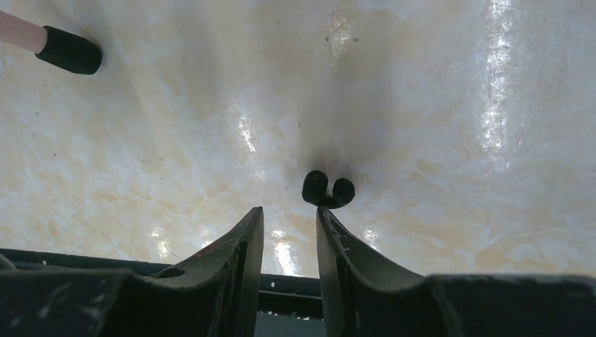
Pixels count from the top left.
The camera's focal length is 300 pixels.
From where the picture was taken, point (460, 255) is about 161 millimetres away.
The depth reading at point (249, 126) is 165 millimetres.
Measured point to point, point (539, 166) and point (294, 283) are 161 millimetres apart.
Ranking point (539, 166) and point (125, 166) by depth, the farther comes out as point (125, 166).
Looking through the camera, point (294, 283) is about 217 millimetres away.
